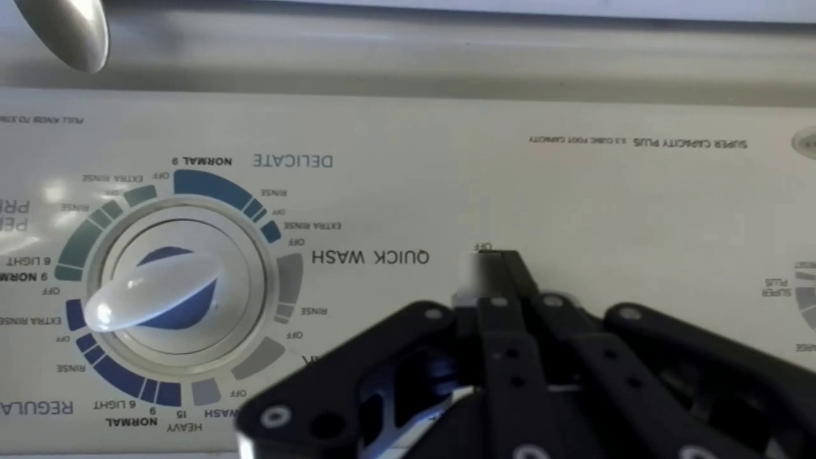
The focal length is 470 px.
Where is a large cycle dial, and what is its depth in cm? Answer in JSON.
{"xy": [176, 262], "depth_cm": 15.7}
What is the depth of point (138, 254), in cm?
18.2
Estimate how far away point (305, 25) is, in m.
0.206
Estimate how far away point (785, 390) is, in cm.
9.3
